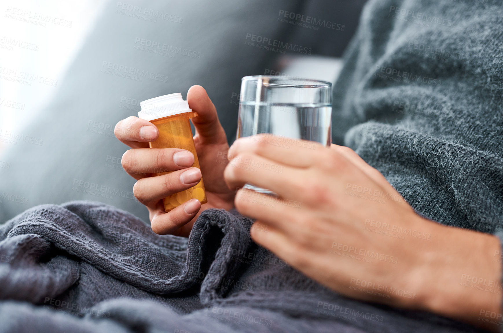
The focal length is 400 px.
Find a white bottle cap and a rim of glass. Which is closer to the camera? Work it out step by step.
White bottle cap: at (163, 106), depth ≈ 31.6 cm
Rim of glass: at (289, 78), depth ≈ 26.8 cm
Comparison: 26.8 < 31.6
Closer to the camera: rim of glass
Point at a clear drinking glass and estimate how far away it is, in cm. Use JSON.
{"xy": [284, 110], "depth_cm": 26.6}
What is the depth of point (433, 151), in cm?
35.5
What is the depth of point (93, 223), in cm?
35.7
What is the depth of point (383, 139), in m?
0.408
